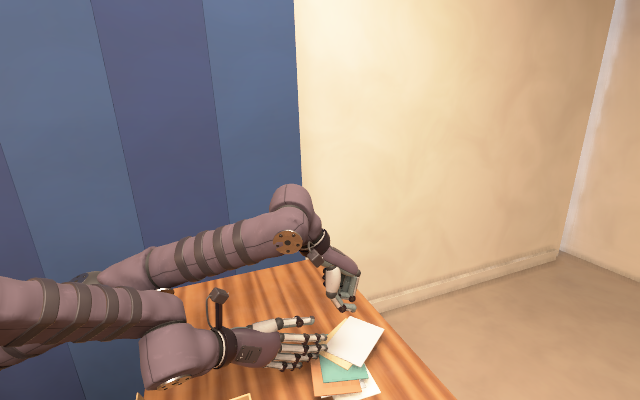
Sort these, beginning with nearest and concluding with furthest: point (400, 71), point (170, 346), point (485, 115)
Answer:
point (170, 346) → point (400, 71) → point (485, 115)

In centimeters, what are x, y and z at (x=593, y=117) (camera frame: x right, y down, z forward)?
(200.4, -60.5, 238.6)

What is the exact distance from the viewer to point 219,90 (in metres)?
1.164

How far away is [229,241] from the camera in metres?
0.516

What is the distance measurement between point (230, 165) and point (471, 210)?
1609mm

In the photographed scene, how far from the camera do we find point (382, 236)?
1913 mm

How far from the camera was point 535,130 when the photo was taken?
2.141 metres

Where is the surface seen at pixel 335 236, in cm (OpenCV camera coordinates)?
(8.5, 20.1, 179.0)

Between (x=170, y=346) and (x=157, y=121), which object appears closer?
(x=170, y=346)

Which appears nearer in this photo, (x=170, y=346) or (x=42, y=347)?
(x=170, y=346)

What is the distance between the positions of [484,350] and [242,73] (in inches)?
70.40

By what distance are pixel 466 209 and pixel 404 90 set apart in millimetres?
912

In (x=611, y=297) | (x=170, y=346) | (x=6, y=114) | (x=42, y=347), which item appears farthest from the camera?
(x=611, y=297)

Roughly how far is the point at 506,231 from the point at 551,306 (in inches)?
21.16

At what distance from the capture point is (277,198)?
56.2 cm

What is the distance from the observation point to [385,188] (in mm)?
1824

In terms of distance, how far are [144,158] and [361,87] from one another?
1.023 meters

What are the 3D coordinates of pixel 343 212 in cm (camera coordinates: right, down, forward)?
(12.7, 6.8, 176.5)

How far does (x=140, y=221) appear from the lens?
119.0 cm

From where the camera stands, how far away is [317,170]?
163.7 cm

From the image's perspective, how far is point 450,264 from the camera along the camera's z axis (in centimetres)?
220.1

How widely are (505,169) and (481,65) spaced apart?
0.708m

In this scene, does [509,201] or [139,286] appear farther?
[509,201]
